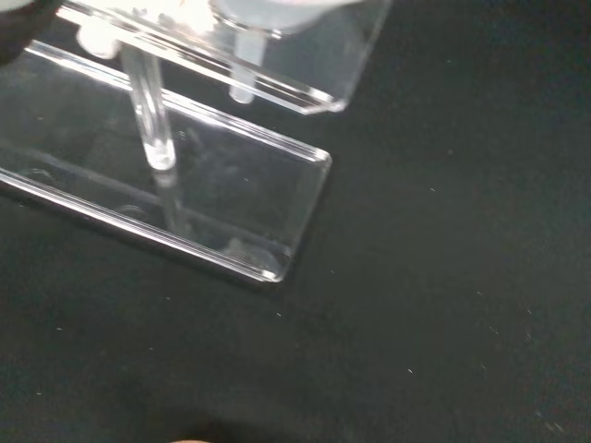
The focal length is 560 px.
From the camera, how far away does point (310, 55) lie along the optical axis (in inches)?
7.29

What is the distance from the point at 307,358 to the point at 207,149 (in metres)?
0.147

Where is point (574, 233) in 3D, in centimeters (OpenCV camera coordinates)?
(18.2, 0.8, 37.5)

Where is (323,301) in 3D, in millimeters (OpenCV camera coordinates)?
(15, 47, 338)

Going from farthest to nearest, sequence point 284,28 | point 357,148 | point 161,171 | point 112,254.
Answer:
point 357,148, point 161,171, point 112,254, point 284,28

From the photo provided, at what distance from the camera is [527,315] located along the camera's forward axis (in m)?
0.349

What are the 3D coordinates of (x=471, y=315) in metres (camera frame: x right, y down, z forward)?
(0.106, 0.057, 0.345)

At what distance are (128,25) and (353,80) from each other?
2.97 inches

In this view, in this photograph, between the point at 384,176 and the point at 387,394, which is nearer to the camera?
the point at 387,394

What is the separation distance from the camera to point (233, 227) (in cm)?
34.8

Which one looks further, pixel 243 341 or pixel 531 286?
pixel 531 286

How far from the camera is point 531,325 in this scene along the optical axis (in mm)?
347

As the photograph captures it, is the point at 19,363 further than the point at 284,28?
Yes

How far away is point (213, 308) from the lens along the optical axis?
32.9 centimetres

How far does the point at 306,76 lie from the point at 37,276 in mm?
223

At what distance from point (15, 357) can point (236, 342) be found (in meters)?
0.119

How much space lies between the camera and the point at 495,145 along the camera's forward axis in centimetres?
39.4

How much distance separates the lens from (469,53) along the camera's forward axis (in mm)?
423

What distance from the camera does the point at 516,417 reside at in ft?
1.066

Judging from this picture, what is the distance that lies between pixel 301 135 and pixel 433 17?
150 mm

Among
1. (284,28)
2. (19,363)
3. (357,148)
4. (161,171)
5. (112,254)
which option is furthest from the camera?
(357,148)

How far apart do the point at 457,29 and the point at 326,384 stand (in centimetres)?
28.2

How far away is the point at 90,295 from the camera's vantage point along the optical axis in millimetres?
324
